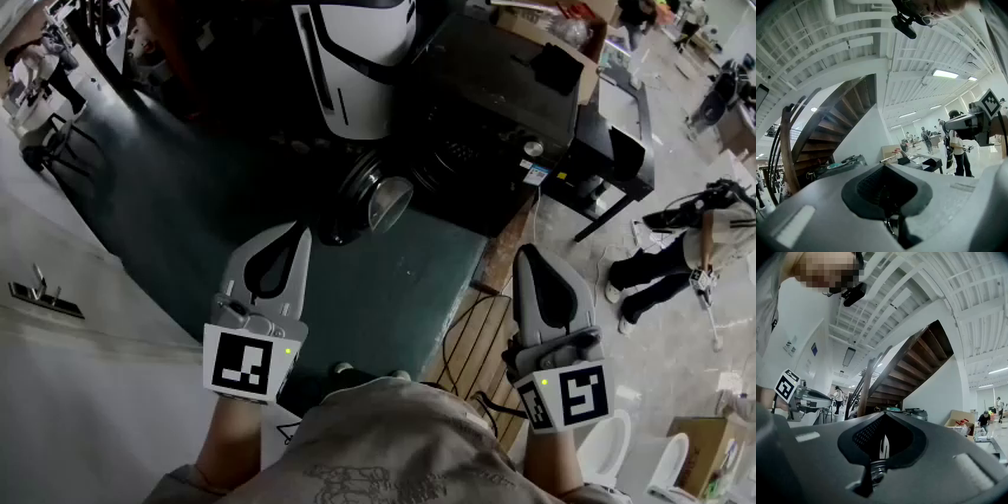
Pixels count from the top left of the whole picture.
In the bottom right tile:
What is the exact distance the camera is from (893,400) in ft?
7.956

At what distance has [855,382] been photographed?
4658 millimetres

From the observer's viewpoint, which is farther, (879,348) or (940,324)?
(879,348)

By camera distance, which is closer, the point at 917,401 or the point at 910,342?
the point at 910,342

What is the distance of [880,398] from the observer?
2.237 metres

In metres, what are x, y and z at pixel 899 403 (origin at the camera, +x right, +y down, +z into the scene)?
(0.591, 0.899, 2.513)

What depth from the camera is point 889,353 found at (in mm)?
1569

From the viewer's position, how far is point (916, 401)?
6.595 ft

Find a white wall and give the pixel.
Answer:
(821,311)

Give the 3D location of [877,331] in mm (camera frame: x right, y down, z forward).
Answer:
(-98, -965, 1415)

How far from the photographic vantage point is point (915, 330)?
0.990 meters

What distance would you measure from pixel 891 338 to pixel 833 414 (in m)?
4.437

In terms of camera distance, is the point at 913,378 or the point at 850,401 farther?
the point at 850,401

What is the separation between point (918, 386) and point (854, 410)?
2027 mm

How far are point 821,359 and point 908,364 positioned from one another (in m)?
1.986

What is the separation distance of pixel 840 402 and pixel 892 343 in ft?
13.138

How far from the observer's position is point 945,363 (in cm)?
152.8

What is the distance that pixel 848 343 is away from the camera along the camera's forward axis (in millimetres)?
1492
